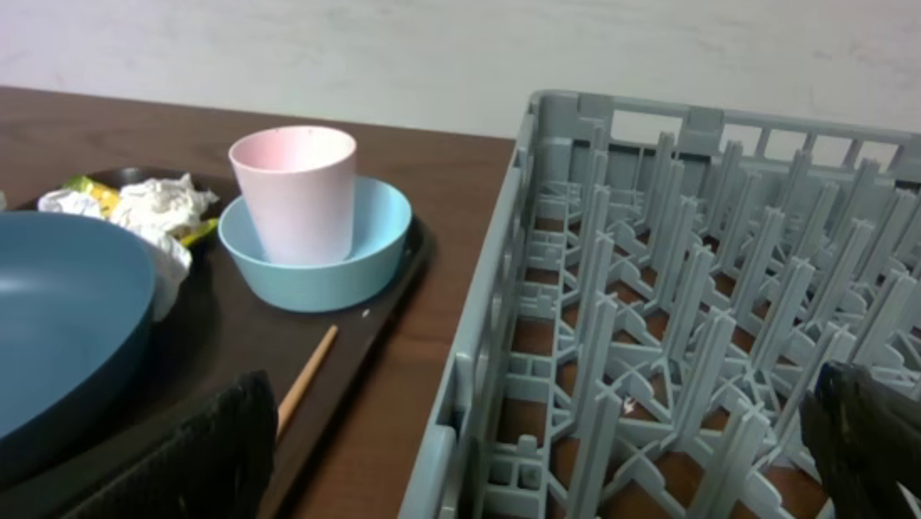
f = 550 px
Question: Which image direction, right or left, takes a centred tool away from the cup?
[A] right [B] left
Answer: A

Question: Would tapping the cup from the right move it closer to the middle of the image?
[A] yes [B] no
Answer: B

